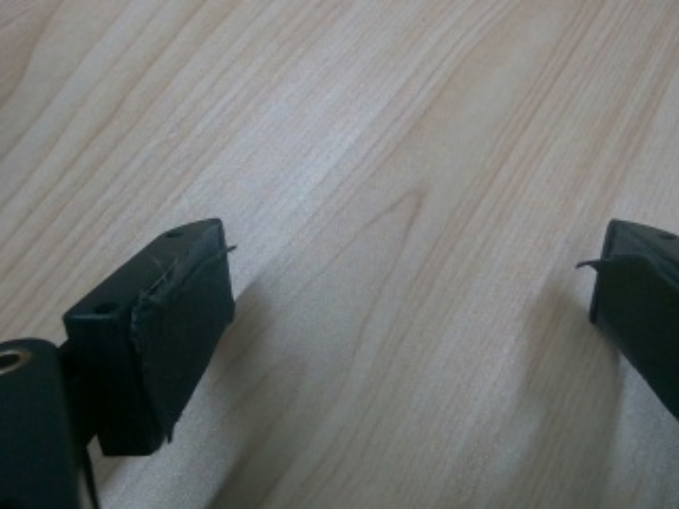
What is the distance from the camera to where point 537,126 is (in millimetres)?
121

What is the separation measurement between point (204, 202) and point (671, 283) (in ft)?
0.33

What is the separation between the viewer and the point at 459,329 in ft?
0.33

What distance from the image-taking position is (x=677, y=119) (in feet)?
0.39

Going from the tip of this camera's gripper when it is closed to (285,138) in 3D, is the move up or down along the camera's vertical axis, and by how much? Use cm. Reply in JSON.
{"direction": "up", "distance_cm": 3.3}

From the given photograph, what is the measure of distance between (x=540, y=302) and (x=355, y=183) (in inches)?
2.07

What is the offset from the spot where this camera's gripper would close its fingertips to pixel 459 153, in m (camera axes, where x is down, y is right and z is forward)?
(-0.028, 0.012, 0.008)

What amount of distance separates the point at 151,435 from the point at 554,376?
7.7cm

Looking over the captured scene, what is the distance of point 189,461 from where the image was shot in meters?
0.09

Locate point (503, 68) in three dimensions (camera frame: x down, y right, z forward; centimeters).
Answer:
(-5.4, 4.8, 13.0)

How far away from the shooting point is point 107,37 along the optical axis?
144 millimetres

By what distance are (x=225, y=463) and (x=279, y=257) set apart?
4.5 cm

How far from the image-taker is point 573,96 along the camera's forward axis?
0.410ft

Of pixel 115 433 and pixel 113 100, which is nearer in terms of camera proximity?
pixel 115 433

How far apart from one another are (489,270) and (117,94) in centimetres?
11.1

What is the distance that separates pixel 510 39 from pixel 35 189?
0.451 ft

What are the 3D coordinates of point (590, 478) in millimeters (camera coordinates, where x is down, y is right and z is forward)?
(44, 50, 86)

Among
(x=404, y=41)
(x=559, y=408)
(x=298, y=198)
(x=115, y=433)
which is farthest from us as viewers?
(x=404, y=41)

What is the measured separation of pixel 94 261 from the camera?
111mm

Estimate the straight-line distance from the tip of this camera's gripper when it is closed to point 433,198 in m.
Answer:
0.02

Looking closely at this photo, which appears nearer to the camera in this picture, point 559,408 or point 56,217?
point 559,408

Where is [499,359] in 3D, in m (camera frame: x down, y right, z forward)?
(0.023, 0.035, 0.096)

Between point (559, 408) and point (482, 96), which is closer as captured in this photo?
point (559, 408)

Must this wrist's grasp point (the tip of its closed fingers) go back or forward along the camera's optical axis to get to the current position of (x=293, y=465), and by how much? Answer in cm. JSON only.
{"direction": "back", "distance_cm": 1.9}

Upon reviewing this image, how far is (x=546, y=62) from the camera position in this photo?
0.428ft

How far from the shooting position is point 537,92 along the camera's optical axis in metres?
0.13

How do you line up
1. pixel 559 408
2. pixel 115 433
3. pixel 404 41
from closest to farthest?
1. pixel 115 433
2. pixel 559 408
3. pixel 404 41
